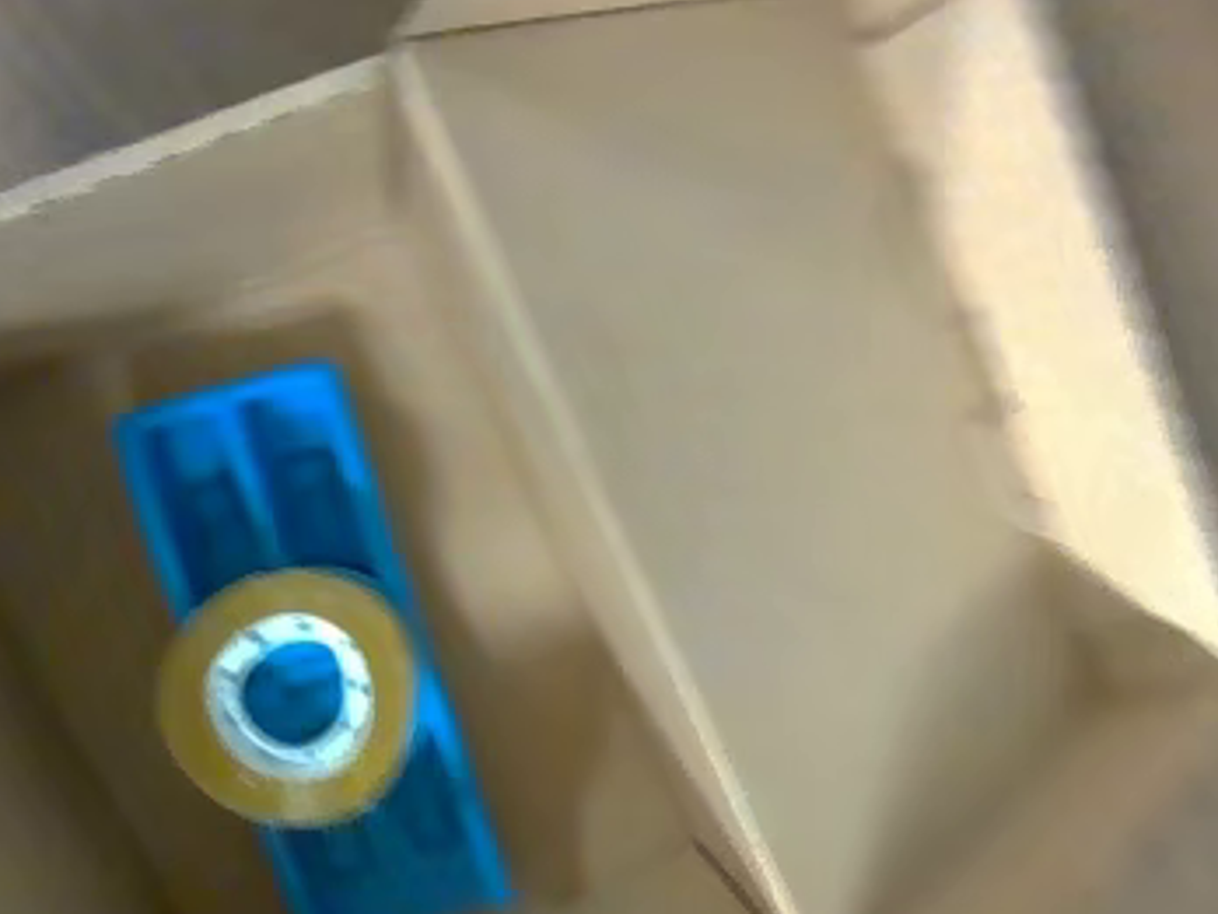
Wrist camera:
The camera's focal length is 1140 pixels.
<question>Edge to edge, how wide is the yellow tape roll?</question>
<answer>Approximately 5.6 cm</answer>
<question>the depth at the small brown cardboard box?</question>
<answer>Approximately 24.1 cm</answer>
